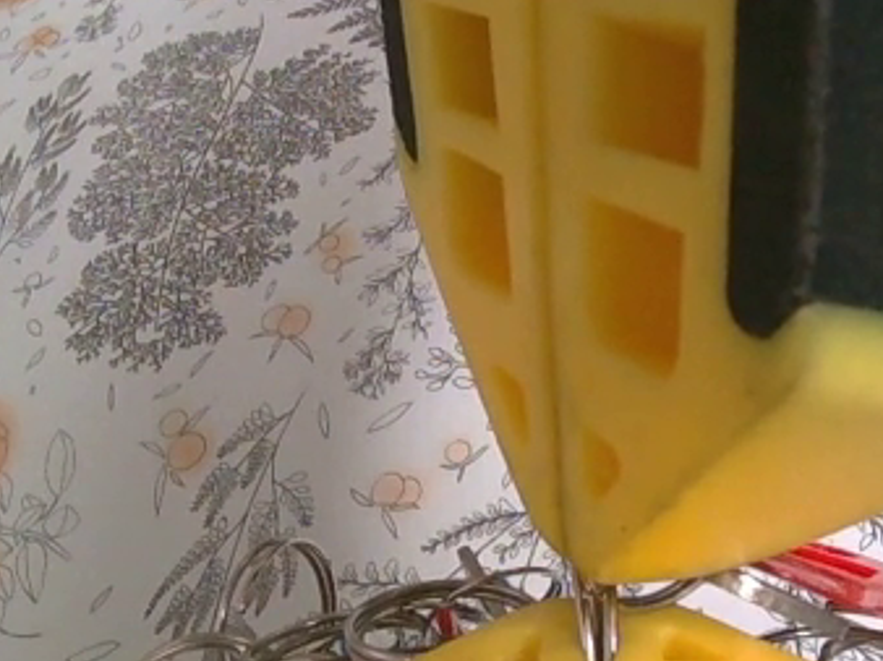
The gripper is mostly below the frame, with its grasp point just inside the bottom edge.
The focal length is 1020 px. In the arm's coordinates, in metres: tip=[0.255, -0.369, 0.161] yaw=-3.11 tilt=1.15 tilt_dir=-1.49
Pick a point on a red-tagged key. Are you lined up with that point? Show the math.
Red-tagged key: at (860, 586)
Going straight down, the gripper lands at: (600, 648)
Error right in the image ≈ 0.042 m
Error up in the image ≈ 0.058 m
Image right, in the arm's axes = (cos(yaw), sin(yaw)) = (cos(-3.11), sin(-3.11)) = (-1.000, -0.032)
Image up, in the arm's axes = (-sin(yaw), cos(yaw)) = (0.032, -1.000)
Move = error right × image right + error up × image up = 0.042 × (-1.000, -0.032) + 0.058 × (0.032, -1.000) = (-0.040, -0.059) m
Target = tip + move = (0.255, -0.369) + (-0.040, -0.059) = (0.215, -0.428) m
Distance to move = √((-0.040)² + (-0.059)²) = 0.071 m
Lined up (within 0.02 m)? 0.071 ≥ 0.02, so no
